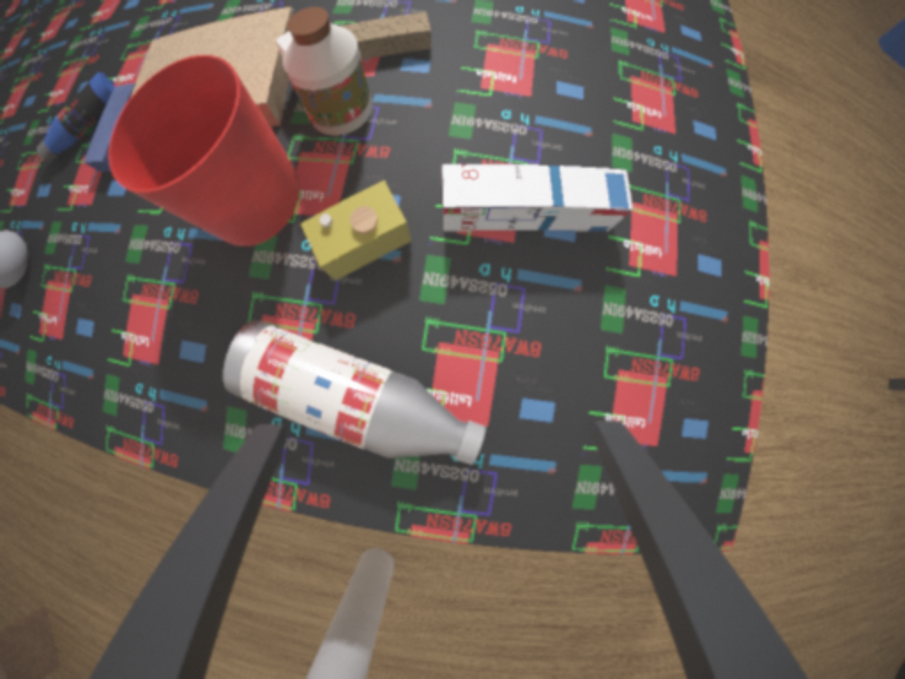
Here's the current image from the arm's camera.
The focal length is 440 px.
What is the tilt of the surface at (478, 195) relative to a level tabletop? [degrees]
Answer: 1
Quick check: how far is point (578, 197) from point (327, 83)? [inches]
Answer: 8.2
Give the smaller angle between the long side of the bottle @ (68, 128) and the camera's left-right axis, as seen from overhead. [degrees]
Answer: 39
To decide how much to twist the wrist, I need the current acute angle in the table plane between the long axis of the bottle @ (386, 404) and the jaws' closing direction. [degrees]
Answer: 20
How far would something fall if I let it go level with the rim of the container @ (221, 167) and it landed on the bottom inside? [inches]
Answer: 5.6
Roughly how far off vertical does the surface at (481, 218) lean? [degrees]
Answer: 0
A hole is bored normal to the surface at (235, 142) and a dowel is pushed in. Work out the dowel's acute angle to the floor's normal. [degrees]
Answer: 88
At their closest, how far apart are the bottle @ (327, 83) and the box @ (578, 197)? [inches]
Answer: 4.1
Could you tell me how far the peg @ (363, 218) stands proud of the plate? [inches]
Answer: 0.3
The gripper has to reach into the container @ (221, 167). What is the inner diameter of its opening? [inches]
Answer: 3.9
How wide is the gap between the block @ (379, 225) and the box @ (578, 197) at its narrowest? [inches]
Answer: 1.1
